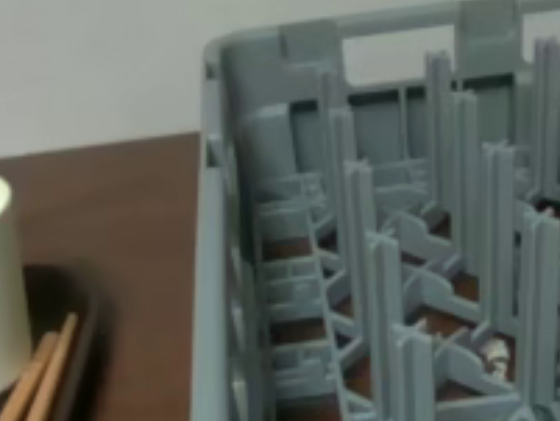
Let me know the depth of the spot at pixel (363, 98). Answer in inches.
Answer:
19.5
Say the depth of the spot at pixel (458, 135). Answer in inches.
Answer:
17.9
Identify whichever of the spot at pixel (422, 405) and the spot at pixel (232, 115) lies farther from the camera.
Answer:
spot at pixel (232, 115)
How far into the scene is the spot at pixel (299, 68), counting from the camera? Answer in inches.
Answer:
19.2
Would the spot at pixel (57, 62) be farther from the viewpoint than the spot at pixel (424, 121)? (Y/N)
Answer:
Y
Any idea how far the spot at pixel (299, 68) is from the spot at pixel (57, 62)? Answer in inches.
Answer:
7.3
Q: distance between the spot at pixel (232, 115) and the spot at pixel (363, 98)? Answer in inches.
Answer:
2.9
